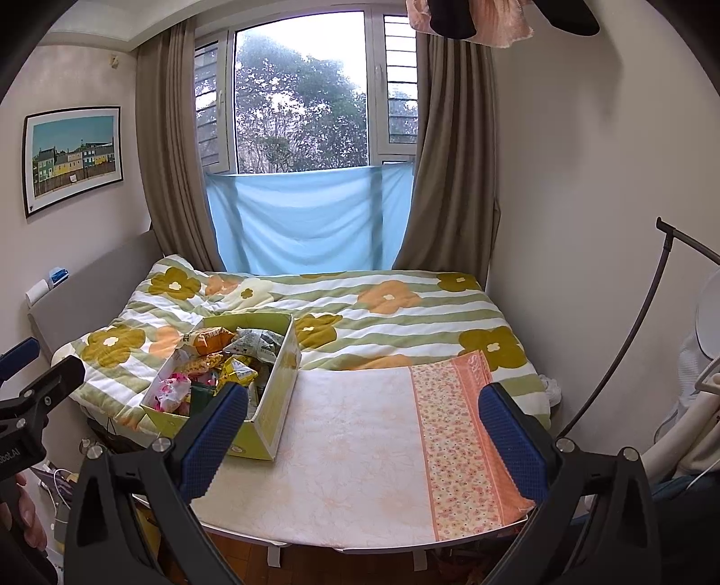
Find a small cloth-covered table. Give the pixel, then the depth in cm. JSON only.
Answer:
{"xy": [360, 450], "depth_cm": 41.6}

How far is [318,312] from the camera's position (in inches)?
44.80

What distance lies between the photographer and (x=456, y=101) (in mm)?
1107

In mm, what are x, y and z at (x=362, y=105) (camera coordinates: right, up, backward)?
(14, 1199, -1325)

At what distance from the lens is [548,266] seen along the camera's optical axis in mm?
889

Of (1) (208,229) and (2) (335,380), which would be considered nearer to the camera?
(2) (335,380)

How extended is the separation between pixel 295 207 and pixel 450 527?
1609 mm

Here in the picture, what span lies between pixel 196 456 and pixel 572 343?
103.5cm

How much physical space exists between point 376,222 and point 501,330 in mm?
981

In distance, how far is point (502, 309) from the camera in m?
1.314

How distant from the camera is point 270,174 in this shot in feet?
4.690

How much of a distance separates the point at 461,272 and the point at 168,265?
1.666m

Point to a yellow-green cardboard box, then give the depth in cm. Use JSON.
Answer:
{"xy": [282, 383], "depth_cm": 46.1}

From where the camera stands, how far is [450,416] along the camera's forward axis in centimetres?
46.9

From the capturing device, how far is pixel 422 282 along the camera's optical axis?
131.2cm

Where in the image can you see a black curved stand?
[622,353]

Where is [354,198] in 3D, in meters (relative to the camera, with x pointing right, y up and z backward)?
(-0.033, 0.632, -1.516)

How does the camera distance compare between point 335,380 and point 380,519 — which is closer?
point 380,519

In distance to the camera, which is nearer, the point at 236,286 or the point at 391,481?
the point at 391,481

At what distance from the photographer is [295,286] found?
130.6 cm
